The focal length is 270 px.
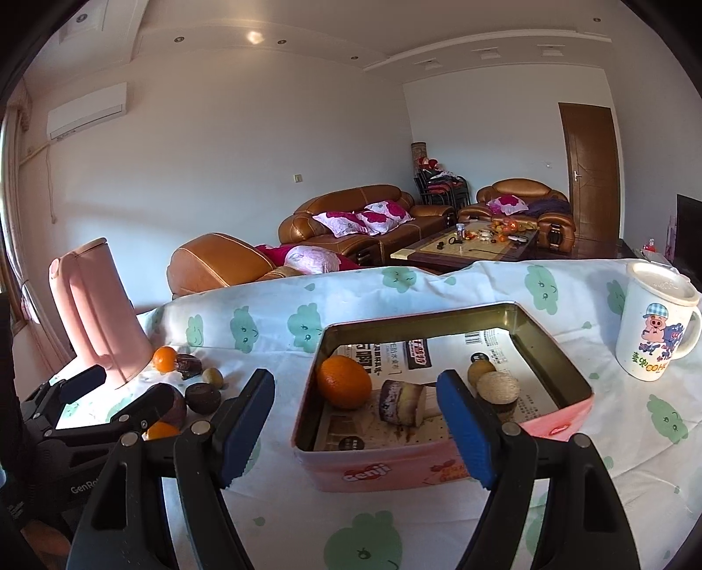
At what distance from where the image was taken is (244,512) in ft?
0.435

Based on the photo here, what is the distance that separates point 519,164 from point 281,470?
451.5cm

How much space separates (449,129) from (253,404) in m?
4.820

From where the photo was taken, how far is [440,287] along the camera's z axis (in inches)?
11.50

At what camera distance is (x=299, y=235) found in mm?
2485

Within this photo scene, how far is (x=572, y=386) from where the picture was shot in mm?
144

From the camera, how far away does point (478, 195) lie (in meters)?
3.495

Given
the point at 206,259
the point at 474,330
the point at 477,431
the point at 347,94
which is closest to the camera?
the point at 477,431

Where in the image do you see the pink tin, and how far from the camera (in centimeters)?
[377,472], 13.4 centimeters

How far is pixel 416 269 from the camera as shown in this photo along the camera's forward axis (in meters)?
0.340

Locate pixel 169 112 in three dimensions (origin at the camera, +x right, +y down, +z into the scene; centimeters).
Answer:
(-165.5, -170.7, 152.7)

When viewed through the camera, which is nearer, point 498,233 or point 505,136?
point 498,233

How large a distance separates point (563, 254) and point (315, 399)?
344.8 centimetres

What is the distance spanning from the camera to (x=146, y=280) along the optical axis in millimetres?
1784

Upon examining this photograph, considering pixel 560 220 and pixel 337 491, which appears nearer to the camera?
pixel 337 491

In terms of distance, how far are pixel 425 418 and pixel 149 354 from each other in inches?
16.65

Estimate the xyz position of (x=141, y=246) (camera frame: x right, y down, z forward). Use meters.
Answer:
(-1.770, -0.468, 1.696)

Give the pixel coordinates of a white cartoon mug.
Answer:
(656, 327)

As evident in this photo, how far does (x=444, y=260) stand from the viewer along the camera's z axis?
151.2 centimetres
